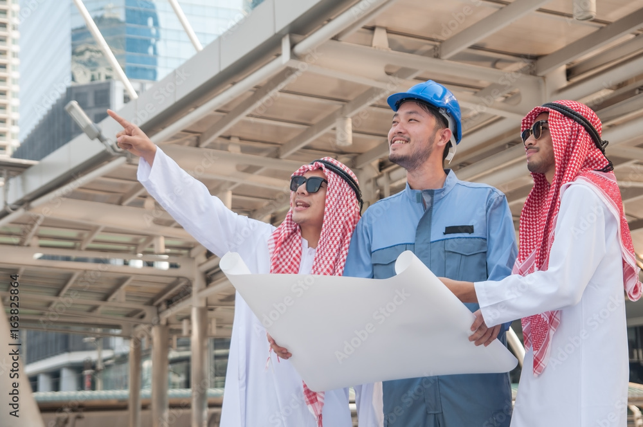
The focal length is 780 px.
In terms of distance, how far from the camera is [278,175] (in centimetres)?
1152

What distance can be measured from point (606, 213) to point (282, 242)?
133cm

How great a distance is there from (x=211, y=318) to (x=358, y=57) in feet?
63.9

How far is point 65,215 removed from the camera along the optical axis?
12039mm

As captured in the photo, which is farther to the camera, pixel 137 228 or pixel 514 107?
pixel 137 228

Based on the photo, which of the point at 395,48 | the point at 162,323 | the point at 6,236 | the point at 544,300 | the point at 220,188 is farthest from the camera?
the point at 162,323

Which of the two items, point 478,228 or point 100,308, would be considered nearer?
point 478,228

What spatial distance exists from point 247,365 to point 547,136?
1490 millimetres

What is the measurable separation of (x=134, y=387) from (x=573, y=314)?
77.9 feet

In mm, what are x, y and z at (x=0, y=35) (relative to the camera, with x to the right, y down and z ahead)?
(-8774, -4857, 21281)

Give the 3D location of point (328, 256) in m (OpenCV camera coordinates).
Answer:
(0.03, 0.16, 2.96)

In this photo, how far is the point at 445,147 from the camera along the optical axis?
302 cm

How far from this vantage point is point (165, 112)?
8.30 m

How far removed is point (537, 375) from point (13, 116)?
20525 millimetres

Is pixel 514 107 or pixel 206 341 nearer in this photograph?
pixel 514 107

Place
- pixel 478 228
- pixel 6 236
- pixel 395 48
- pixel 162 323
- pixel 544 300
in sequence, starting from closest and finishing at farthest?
pixel 544 300 → pixel 478 228 → pixel 395 48 → pixel 6 236 → pixel 162 323

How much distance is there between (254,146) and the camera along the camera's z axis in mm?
10188

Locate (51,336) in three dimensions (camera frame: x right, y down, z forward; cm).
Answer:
(-2037, 925, 5884)

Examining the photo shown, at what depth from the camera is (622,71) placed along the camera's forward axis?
7012 millimetres

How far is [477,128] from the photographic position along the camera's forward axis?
9.45m

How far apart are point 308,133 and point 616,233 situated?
723 cm

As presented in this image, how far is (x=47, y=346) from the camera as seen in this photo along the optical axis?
193 feet

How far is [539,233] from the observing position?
8.34 feet
